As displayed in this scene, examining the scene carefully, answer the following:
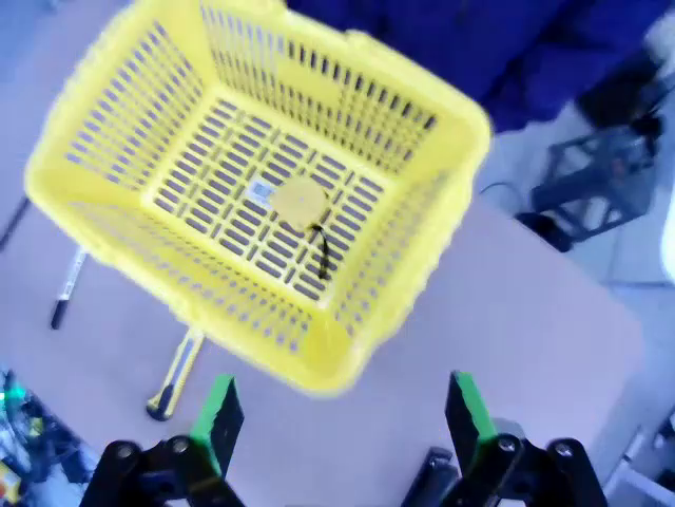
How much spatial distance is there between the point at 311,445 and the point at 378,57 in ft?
1.43

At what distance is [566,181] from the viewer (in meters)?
1.19

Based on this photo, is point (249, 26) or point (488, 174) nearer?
point (249, 26)

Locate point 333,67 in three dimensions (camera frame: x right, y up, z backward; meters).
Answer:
(-0.004, 0.173, -0.310)

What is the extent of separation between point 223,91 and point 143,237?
9.01 inches

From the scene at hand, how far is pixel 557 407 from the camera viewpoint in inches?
18.12

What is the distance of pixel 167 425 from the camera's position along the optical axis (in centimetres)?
44.2

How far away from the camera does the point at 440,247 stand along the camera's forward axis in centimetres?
27.0

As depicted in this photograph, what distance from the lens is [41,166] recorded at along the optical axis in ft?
0.88

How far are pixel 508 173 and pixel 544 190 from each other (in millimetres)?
168

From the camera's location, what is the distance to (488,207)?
0.47 meters

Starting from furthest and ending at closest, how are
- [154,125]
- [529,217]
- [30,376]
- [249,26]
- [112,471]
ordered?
[529,217], [30,376], [154,125], [249,26], [112,471]

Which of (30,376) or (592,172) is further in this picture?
(592,172)

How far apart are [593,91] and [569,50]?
138.8 centimetres

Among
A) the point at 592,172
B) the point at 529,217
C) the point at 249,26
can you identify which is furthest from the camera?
the point at 529,217

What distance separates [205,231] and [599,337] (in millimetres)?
573

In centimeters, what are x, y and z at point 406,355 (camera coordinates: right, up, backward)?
(8.5, -11.5, -45.7)

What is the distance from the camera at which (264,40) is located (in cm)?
31.4

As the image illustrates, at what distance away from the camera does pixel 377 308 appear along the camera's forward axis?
10.65 inches

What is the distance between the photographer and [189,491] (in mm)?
78

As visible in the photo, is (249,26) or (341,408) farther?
(341,408)

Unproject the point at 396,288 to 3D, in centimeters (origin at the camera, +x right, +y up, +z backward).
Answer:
(4.1, -1.9, -26.9)

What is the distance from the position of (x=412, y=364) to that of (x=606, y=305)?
1.034 feet
